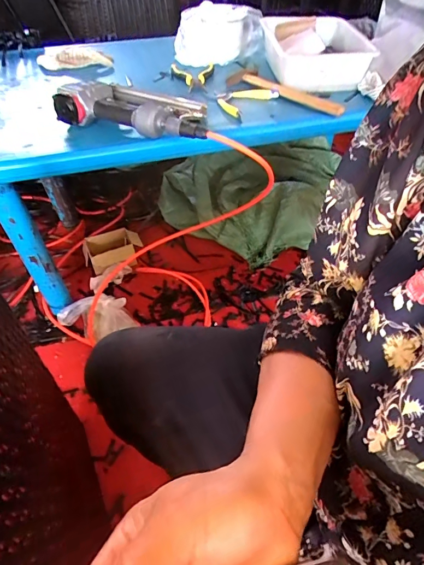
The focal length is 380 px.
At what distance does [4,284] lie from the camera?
116.9 centimetres

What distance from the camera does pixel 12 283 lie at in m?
1.179

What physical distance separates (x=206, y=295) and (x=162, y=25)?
4.447 feet

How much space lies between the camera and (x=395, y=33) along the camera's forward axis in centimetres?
75.0

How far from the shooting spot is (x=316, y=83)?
800 millimetres

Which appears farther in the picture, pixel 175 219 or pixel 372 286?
pixel 175 219

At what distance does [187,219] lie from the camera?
50.50 inches

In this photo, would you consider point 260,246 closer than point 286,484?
No

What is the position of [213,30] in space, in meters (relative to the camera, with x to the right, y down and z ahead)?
(0.003, -0.580, 0.874)

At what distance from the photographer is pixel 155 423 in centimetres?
40.4

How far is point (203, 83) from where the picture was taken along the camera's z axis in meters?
0.841

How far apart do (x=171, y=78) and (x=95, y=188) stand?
663 millimetres

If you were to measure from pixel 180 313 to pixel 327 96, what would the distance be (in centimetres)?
64.0

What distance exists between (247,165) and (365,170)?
41.12 inches

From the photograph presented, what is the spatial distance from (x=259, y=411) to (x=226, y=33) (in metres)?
0.921

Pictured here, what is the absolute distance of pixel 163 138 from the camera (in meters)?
0.686

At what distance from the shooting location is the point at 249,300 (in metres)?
1.087

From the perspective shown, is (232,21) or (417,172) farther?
(232,21)

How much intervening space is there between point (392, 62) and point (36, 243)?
83.9 centimetres

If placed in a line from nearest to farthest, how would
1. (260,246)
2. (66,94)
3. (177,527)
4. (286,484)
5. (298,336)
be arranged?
(177,527), (286,484), (298,336), (66,94), (260,246)

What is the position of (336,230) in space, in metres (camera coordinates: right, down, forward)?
(0.090, -0.037, 0.273)

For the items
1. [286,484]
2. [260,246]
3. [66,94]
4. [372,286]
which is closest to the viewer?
[286,484]

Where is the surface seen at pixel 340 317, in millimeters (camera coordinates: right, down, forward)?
(101, 27, 298)
